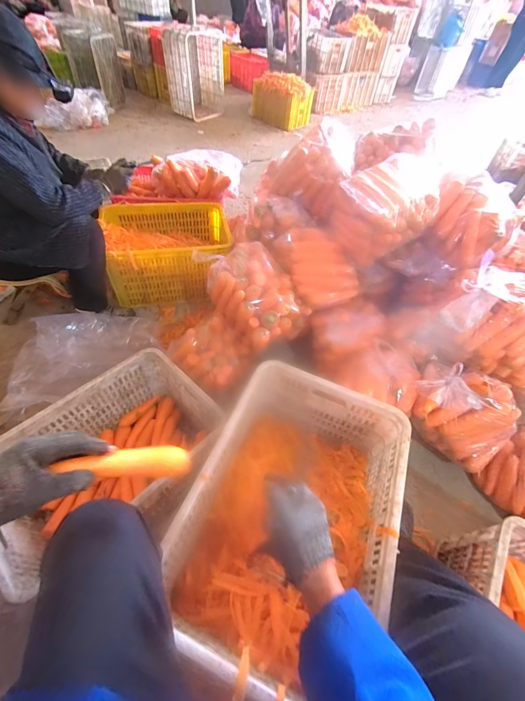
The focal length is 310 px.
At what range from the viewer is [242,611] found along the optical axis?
25.49 inches

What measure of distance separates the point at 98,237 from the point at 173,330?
43.1 cm

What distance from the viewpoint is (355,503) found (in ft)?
2.625

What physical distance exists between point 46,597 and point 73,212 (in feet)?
3.261

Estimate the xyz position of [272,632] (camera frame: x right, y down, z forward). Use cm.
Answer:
(1.9, 55.7, 61.0)

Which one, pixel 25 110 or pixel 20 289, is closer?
pixel 25 110

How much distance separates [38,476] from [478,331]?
996 mm

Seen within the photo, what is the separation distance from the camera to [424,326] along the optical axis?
98.9 cm

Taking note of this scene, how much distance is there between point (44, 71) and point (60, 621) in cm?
131.0

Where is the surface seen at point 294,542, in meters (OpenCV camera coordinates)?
(0.041, 0.245, 0.395)

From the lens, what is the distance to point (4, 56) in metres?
0.806

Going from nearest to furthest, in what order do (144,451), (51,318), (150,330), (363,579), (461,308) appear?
1. (144,451)
2. (363,579)
3. (461,308)
4. (51,318)
5. (150,330)

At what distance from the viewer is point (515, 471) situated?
0.897 m

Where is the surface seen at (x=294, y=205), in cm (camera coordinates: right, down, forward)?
(11.7, -53.1, 112.8)

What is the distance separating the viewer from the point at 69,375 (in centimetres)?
108.3

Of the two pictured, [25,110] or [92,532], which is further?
[25,110]

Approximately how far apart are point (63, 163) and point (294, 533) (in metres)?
1.412

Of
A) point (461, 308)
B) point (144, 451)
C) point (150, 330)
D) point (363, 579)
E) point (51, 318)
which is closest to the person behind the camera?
point (144, 451)

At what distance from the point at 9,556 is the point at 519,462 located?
1.298 meters

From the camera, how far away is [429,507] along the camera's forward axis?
948mm

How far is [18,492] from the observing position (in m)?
0.341

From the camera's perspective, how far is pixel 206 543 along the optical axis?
771mm

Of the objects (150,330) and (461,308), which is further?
(150,330)
